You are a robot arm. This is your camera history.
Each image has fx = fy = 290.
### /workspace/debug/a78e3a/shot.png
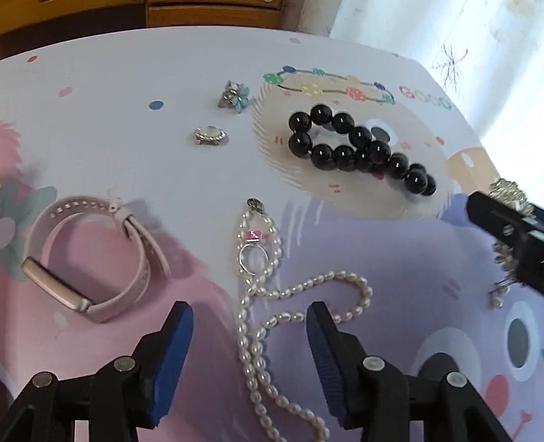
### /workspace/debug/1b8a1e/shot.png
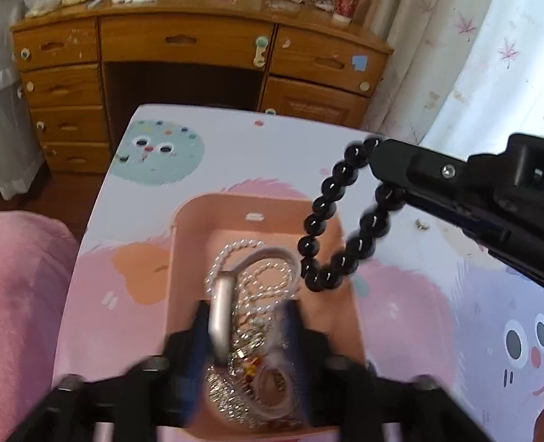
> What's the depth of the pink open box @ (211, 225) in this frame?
about 253 mm
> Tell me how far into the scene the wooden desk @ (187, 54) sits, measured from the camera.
about 711 mm
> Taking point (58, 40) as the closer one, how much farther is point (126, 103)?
about 283 mm
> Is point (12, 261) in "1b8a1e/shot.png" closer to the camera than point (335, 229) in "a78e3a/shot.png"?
no
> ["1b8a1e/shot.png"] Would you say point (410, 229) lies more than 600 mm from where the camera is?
no
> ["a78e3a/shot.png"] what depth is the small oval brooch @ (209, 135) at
about 178 mm
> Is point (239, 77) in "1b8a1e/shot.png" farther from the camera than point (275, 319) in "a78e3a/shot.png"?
yes
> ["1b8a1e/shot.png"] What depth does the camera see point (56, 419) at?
about 43 mm
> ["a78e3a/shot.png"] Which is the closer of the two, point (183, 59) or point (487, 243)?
point (487, 243)
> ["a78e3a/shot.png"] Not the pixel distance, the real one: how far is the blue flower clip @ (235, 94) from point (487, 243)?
about 233 mm
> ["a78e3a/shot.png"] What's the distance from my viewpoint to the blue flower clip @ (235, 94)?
about 192 mm
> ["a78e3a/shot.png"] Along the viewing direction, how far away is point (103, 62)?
about 209 mm
